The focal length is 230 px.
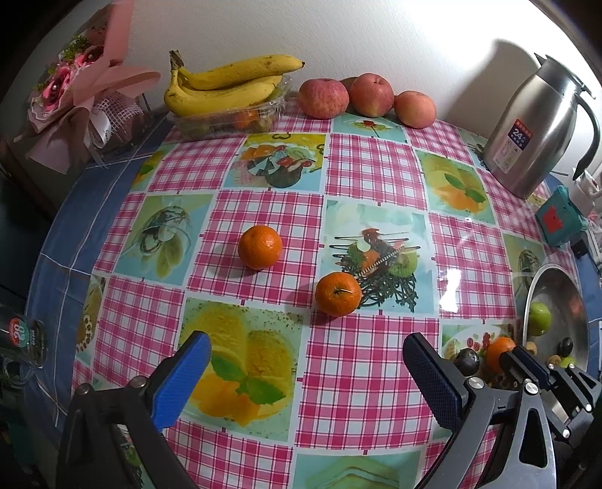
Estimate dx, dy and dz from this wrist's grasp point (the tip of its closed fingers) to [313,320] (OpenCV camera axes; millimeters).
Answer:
(8, 13, 66)

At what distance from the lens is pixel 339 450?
148mm

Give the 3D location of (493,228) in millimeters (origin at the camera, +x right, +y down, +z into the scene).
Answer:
(253, -49, 232)

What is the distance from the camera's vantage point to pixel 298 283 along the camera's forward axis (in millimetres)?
209

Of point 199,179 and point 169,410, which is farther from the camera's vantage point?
point 199,179

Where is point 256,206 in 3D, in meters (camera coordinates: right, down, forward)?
(-0.053, -0.064, 0.243)

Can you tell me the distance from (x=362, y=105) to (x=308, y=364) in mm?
369

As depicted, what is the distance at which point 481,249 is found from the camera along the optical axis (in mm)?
220

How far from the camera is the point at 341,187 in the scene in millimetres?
251

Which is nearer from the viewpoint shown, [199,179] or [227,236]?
[227,236]

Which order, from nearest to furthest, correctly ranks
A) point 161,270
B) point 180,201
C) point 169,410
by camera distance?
point 169,410 < point 161,270 < point 180,201

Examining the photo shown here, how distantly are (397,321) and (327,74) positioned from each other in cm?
40.3

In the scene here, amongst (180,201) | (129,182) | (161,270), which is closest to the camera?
(161,270)

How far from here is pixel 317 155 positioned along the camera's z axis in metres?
0.27

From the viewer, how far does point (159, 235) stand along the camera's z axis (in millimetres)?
233

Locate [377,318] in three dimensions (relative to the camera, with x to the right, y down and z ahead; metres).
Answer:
(0.064, 0.048, 0.195)

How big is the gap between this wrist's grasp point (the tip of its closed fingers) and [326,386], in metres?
0.08

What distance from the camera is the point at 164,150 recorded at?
29.9 centimetres

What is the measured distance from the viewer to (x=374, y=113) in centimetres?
30.5

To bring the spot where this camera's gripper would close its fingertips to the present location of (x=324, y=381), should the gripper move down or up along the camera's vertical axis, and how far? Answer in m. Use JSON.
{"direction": "down", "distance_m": 0.062}

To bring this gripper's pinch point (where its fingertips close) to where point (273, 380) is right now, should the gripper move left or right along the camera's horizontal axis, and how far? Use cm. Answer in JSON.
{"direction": "left", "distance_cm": 2.6}

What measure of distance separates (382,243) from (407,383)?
139mm

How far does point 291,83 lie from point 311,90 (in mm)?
96

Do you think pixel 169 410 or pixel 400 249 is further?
pixel 400 249

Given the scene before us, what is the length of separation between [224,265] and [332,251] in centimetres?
10.6

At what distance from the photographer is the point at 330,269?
215 mm

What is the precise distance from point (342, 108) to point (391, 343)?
0.33 meters
